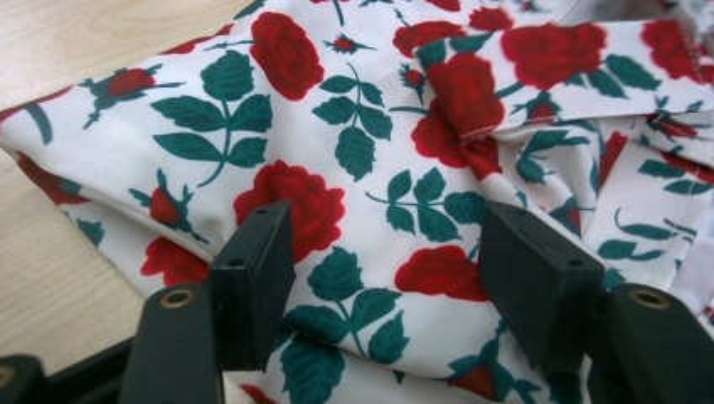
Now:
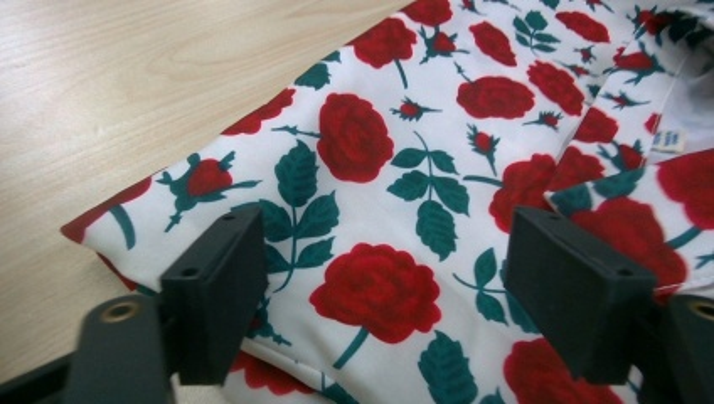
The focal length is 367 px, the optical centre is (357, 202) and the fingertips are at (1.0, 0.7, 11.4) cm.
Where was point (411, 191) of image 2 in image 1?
[336, 115]
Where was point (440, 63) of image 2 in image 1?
[380, 7]
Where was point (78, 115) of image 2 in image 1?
[14, 71]
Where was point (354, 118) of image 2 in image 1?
[287, 38]
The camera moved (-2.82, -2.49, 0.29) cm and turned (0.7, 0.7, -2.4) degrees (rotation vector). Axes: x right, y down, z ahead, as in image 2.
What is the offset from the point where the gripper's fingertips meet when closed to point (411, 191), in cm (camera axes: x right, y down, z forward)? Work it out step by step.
Same point in image 1: (336, 115)
Lens distortion: small
With the camera's turn undone = (336, 115) rotated by (-0.7, -0.7, 2.4) degrees = (335, 119)
Parallax in x = 335 - 411 = -76 px
Pixels from centre = 335 - 357 = -22 px
Depth = (focal length * move right - pixels from centre * move ahead) / parallax = (367 * (-2.82) - (-22) * 0.29) / (-76) = (-1034.94 - (-6.38)) / (-76) = -1028.56 / (-76) = 13.5 cm
Right of the camera = (x - centre x) * depth / focal length = (411 - 357) * 13.5 / 367 = 2.0 cm
Down from the camera = (y - centre y) * depth / focal length = (191 - 202) * 13.5 / 367 = -0.4 cm
Offset = (right, down, depth) - fingertips = (2.0, -0.4, 13.5) - (1.0, 0.7, 11.4) = (1.0, -1.1, 2.1) cm
Between the fingers? no
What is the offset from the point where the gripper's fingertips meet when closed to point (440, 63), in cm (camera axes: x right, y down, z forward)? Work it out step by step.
Same point in image 1: (380, 7)
Lens distortion: small
With the camera's turn undone = (380, 7) rotated by (-0.7, -0.7, 2.4) degrees = (383, 14)
Parallax in x = 383 - 440 = -57 px
Pixels from centre = 383 - 357 = 26 px
Depth = (focal length * move right - pixels from centre * move ahead) / parallax = (367 * (-2.82) - 26 * 0.29) / (-57) = (-1034.94 - 7.54) / (-57) = -1042.48 / (-57) = 18.3 cm
Right of the camera = (x - centre x) * depth / focal length = (440 - 357) * 18.3 / 367 = 4.1 cm
Down from the camera = (y - centre y) * depth / focal length = (63 - 202) * 18.3 / 367 = -6.9 cm
Offset = (right, down, depth) - fingertips = (4.1, -6.9, 18.3) - (1.0, 0.7, 11.4) = (3.1, -7.6, 6.9) cm
Between the fingers? no
